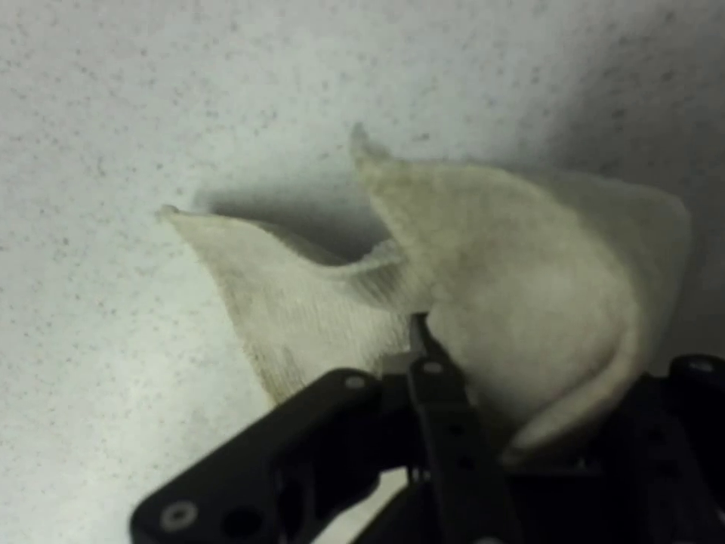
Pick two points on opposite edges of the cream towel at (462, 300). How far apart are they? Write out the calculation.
Actual span ≈ 13.5 cm
Edge pixels: (185, 240), (657, 342)
Apparent span = √((657 - 185)² + (342 - 240)²) = 483 px
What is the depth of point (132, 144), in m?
0.181
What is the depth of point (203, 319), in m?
0.196
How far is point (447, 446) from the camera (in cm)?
9.3
